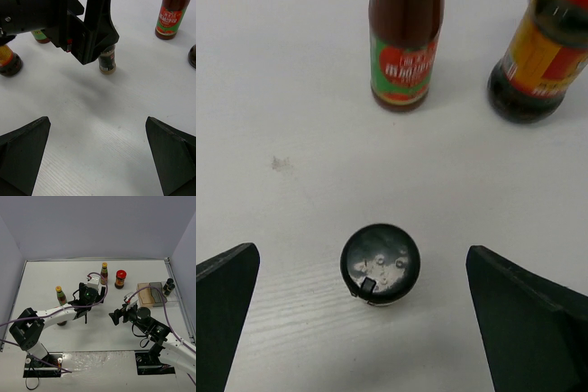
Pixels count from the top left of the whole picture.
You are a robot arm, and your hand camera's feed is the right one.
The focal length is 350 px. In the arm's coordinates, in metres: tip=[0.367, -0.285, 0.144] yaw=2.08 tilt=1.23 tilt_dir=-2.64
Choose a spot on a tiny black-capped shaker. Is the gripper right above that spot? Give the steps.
Tiny black-capped shaker: pixel (380, 263)
Spot straight below the gripper: (362, 265)
Gap right in the image: about 0.009 m
Gap up in the image: about 0.000 m
Image right, in the arm's axes = (cos(yaw), sin(yaw)) = (cos(2.08), sin(2.08)) = (-0.487, 0.873)
Image up, in the arm's axes = (-sin(yaw), cos(yaw)) = (-0.873, -0.487)
Move = gap right * image right + gap up * image up = 0.009 * (-0.487, 0.873) + 0.000 * (-0.873, -0.487) = (-0.004, 0.008) m
New position = tip + move = (0.367, -0.285) + (-0.004, 0.008) = (0.363, -0.277) m
Distance to move = sqrt((-0.004)^2 + 0.008^2) = 0.009 m
Lined up (within 0.02 m)? 0.009 < 0.02, so yes
